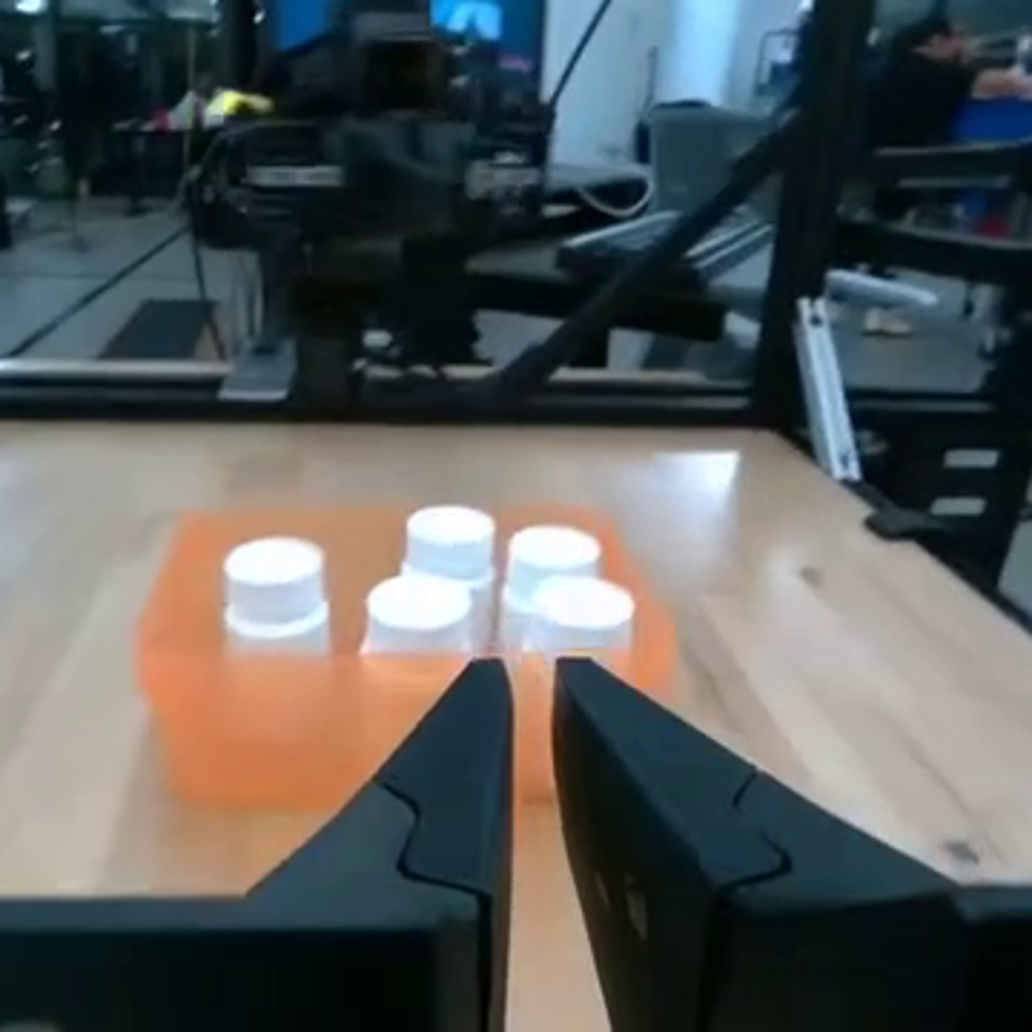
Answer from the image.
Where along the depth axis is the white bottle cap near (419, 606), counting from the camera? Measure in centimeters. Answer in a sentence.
The white bottle cap near (419, 606) appears at a camera distance of 31.6 centimeters.

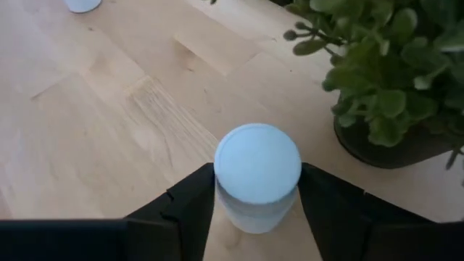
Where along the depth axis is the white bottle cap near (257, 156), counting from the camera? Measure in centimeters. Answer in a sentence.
The white bottle cap near (257, 156) appears at a camera distance of 9.7 centimeters.

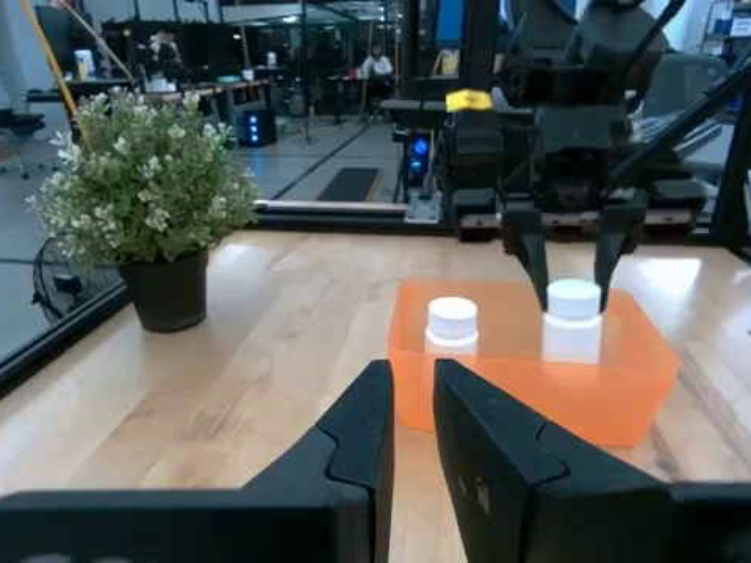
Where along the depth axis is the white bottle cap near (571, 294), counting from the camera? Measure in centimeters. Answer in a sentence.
The white bottle cap near (571, 294) appears at a camera distance of 34.9 centimeters.

